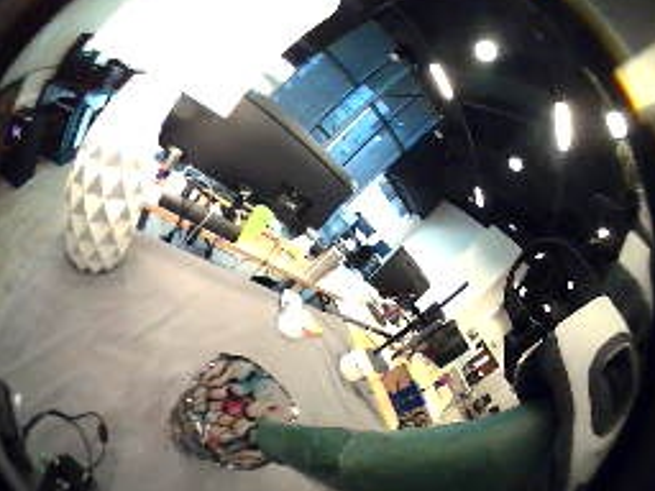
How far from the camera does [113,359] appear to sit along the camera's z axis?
0.196m

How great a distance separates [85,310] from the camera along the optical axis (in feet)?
0.668

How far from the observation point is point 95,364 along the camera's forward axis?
0.156 metres

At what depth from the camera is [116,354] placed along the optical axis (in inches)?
8.14

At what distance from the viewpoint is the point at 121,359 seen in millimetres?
209
